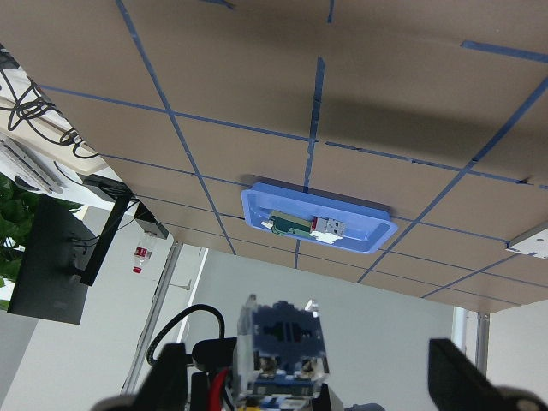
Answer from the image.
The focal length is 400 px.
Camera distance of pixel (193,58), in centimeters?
Roughly 51.3cm

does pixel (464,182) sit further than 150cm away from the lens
No

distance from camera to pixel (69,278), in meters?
Roughly 1.244m

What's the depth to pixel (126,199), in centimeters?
Roughly 132.8cm

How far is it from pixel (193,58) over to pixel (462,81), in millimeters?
Roughly 329mm

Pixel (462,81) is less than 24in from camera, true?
Yes

